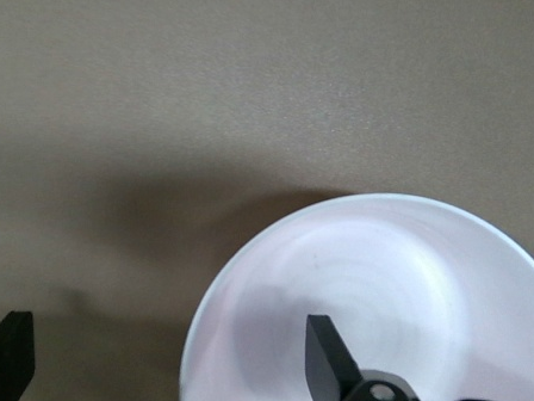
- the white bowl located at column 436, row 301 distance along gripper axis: 0.4 in.
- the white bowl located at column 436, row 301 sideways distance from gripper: Right 4.0 in.
